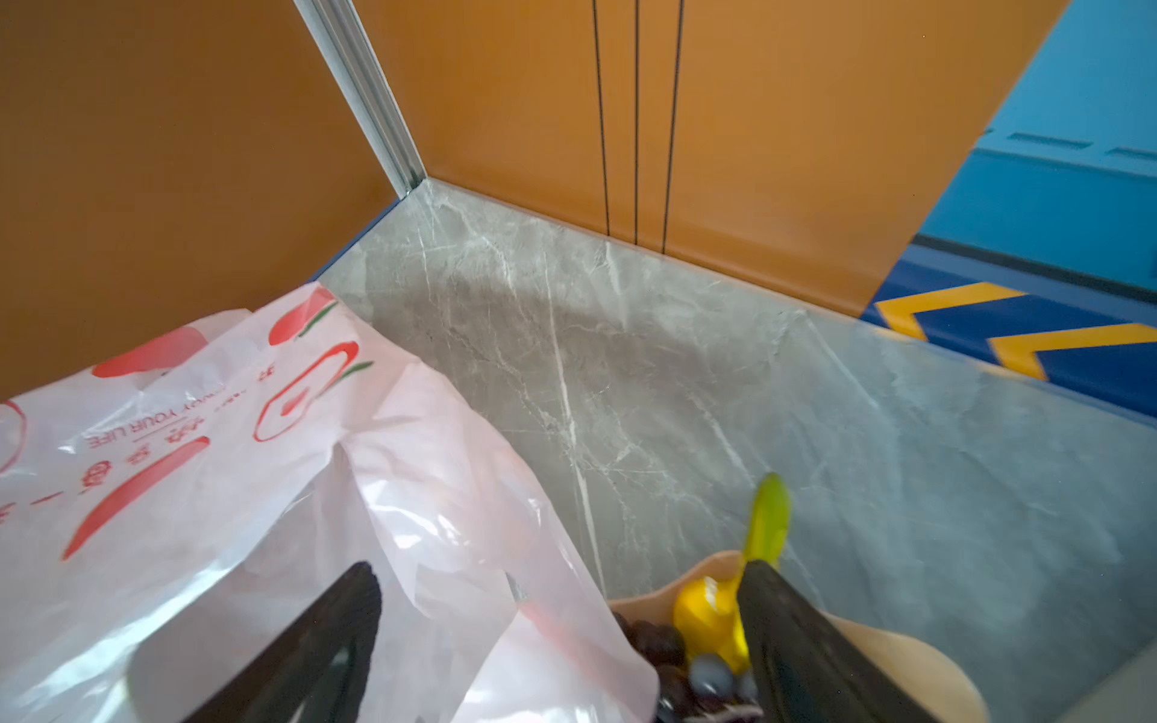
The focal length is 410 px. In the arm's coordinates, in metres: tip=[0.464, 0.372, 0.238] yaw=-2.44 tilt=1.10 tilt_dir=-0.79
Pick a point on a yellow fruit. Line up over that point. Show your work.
Yellow fruit: pixel (708, 614)
Going straight down, the gripper lands at: (616, 640)
Error right in the picture ≈ 0.050 m
Error up in the picture ≈ 0.006 m
Picture right, in the arm's axes = (cos(yaw), sin(yaw)) = (cos(-2.44), sin(-2.44)) = (-0.764, -0.645)
Picture up, in the arm's axes = (-sin(yaw), cos(yaw)) = (0.645, -0.764)
Move = error right × picture right + error up × picture up = 0.050 × (-0.764, -0.645) + 0.006 × (0.645, -0.764) = (-0.034, -0.037) m
Goal = tip + move = (0.464, 0.372) + (-0.034, -0.037) = (0.430, 0.335) m
Distance to move = √((-0.034)² + (-0.037)²) = 0.050 m
Lined up to begin with (within 0.02 m)? 0.050 ≥ 0.02, so no
